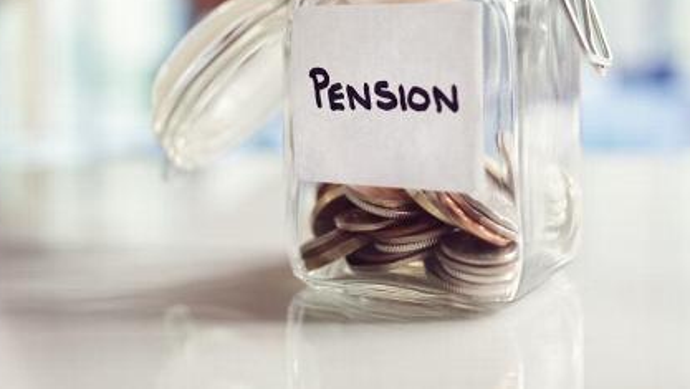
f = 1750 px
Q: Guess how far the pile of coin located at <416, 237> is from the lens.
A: about 18.6 inches
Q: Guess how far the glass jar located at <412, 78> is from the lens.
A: about 18.4 inches
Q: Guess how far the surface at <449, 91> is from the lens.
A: about 18.2 inches
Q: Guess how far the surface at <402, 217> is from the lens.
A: about 18.7 inches
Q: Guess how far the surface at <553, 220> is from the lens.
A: about 19.9 inches
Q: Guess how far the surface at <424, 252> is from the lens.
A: about 18.7 inches
